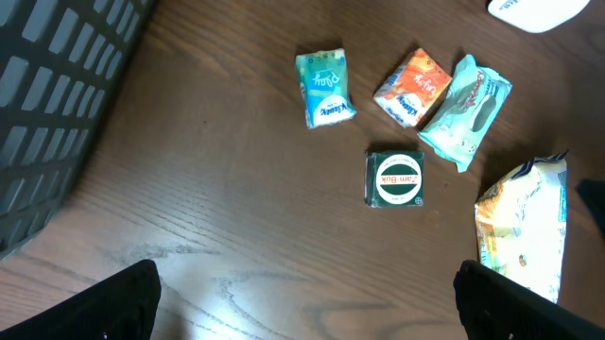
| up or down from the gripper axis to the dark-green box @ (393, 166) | down |
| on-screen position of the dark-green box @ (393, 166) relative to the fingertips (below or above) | above |
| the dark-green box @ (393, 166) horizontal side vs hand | right |
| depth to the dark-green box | 0.340 meters |
